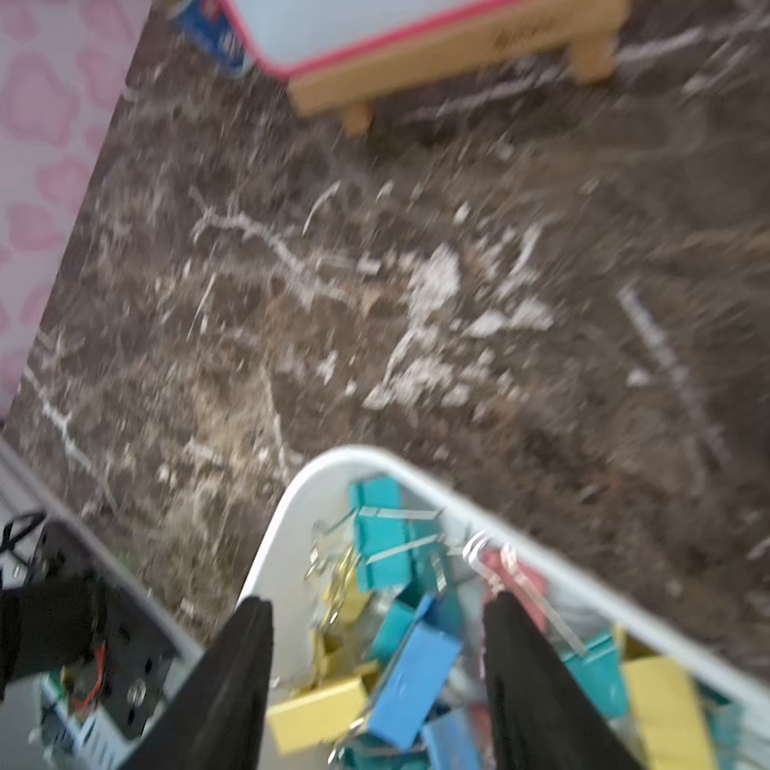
Operator: The blue clip at (409, 688): left or right of the hand?
Robot: Right
Operator: The yellow clip at (313, 720): left or right of the hand?
Robot: Left
Operator: Am I supposed to move up or down in my camera frame to point at the blue clip at (409, 688)?
Robot: Down
Operator: in gripper-cam coordinates, is the yellow clip at (313, 720) an up move or a down move?
Robot: Down
